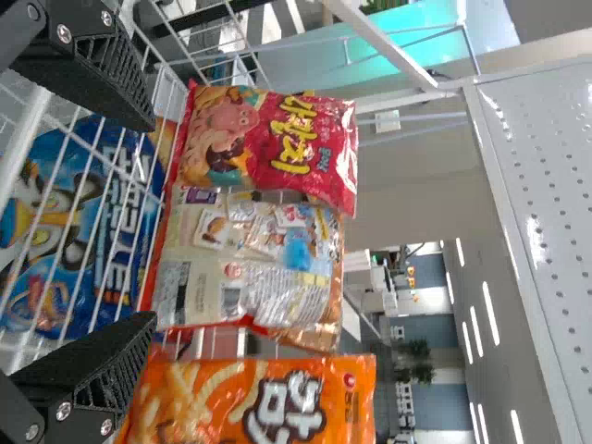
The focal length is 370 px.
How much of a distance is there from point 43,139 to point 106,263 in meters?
0.176

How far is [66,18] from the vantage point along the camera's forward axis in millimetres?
103

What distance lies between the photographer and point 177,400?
299mm

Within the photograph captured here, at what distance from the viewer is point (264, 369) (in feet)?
1.062

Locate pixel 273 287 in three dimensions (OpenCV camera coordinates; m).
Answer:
(-0.025, 0.063, 0.342)

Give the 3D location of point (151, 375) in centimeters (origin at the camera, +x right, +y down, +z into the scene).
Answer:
(-12.7, 13.3, 31.0)

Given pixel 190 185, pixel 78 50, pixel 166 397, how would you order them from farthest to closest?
1. pixel 190 185
2. pixel 166 397
3. pixel 78 50

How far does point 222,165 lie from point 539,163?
13.43 inches

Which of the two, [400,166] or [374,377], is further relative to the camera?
[400,166]

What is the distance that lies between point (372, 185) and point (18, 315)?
150.9 cm

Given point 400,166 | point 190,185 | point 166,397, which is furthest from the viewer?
point 400,166

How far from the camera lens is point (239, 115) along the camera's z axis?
16.60 inches

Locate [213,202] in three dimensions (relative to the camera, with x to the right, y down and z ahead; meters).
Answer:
(-0.087, -0.018, 0.366)

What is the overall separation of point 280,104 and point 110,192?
219mm

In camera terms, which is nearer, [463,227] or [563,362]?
[563,362]

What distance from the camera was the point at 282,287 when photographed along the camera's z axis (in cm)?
34.5

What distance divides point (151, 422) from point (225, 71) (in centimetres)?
240.6

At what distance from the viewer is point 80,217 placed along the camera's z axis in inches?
15.34

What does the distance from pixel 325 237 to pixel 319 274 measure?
43mm

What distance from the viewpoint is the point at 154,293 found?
0.334m

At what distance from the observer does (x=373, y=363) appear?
1.173 feet

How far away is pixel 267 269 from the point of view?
0.345 metres

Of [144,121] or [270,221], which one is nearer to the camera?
[144,121]
